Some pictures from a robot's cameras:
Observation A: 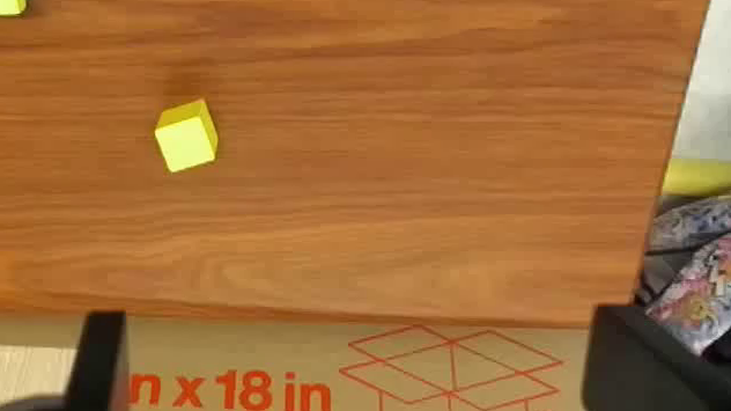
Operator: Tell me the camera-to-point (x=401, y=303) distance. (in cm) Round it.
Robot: Point (x=401, y=303) has a depth from the camera of 59 cm.
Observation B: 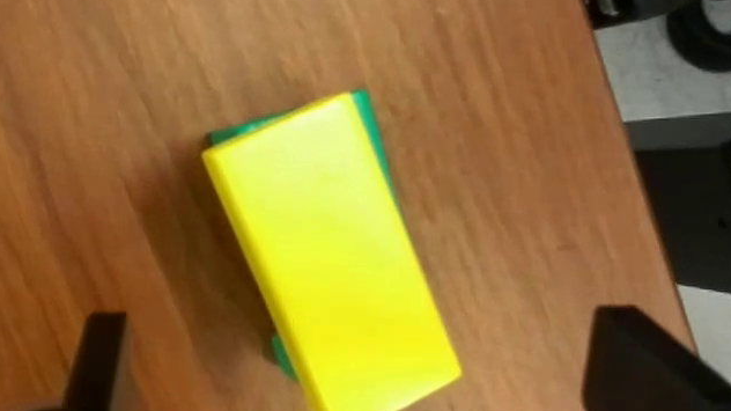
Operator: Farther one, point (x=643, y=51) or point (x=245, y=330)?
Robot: Between point (x=245, y=330) and point (x=643, y=51), the one that lies farther from the camera is point (x=643, y=51).
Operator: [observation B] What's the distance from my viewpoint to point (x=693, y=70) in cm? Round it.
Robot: Looking through the camera, point (x=693, y=70) is about 122 cm away.
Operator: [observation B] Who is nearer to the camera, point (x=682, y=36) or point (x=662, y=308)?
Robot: Of point (x=682, y=36) and point (x=662, y=308), the one in front from the camera's view is point (x=662, y=308).
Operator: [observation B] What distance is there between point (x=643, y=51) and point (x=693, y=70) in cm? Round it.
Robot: The direct distance between point (x=643, y=51) and point (x=693, y=70) works out to 8 cm.
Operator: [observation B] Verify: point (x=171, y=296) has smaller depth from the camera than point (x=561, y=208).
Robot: yes
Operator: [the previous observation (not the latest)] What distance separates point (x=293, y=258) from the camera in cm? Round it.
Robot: From the lens, point (x=293, y=258) is about 57 cm away.
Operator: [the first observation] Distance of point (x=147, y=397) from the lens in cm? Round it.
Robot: The distance from the camera to point (x=147, y=397) is 56 cm.
